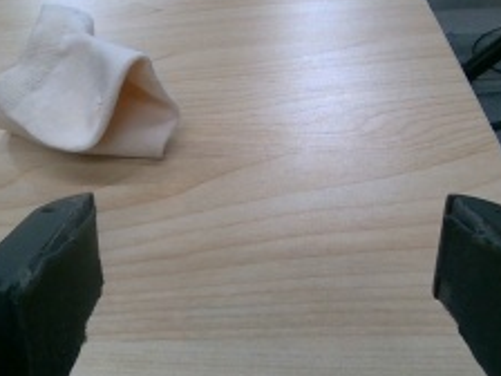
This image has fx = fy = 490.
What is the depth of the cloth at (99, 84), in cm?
20.3
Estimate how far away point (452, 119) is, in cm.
21.0
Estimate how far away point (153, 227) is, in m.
0.184
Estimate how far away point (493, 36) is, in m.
1.500
